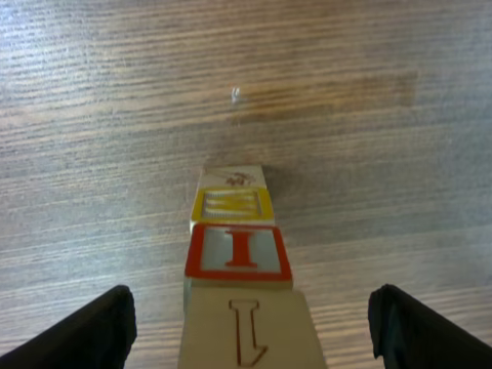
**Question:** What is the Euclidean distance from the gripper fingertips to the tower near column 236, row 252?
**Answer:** Around 1.5 cm, I'd say.

